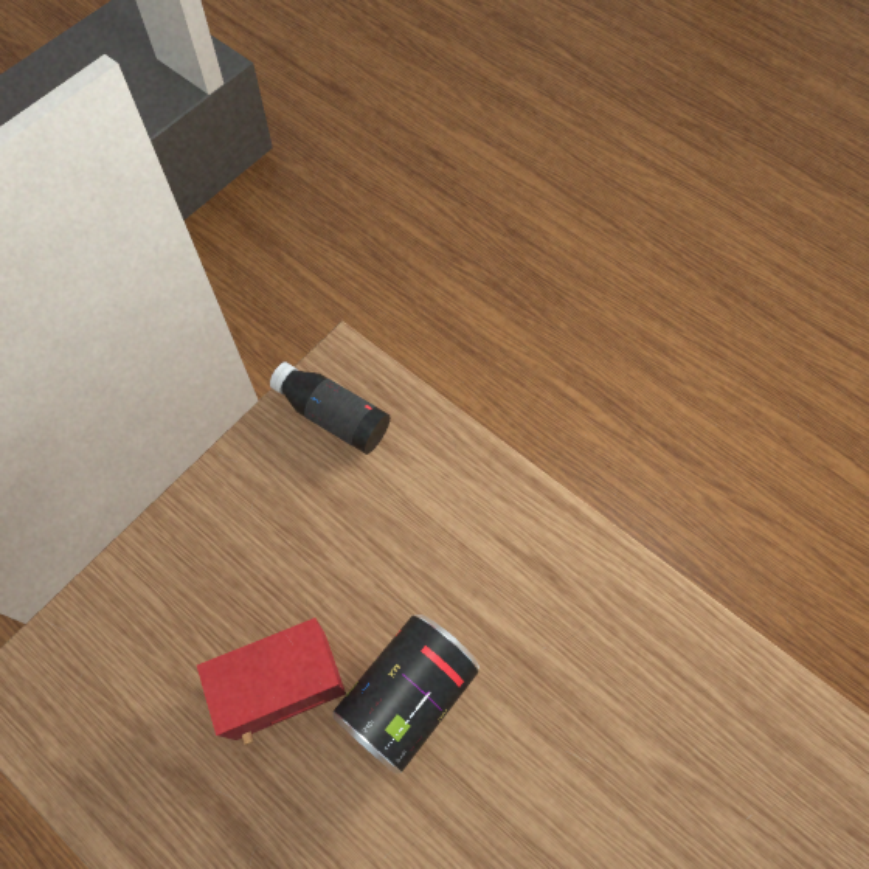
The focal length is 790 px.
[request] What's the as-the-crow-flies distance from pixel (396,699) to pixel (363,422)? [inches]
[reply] 10 inches
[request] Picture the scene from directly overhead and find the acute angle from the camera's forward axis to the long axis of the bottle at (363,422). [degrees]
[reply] 60 deg
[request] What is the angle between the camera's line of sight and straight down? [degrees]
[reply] 24 deg
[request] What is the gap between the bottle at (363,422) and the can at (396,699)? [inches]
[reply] 7 inches
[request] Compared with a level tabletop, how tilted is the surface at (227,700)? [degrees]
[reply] 0 deg
